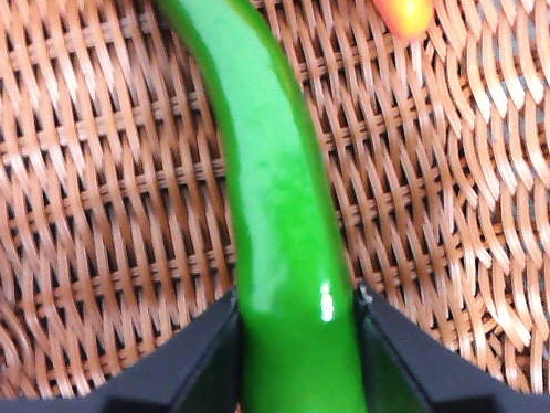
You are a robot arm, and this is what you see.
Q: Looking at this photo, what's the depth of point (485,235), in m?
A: 0.142
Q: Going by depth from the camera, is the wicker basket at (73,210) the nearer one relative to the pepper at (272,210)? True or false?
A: False
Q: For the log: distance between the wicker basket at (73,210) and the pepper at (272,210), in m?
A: 0.066
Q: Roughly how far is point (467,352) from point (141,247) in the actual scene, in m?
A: 0.099
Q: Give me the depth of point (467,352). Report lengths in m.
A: 0.145
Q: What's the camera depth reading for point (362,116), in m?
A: 0.148
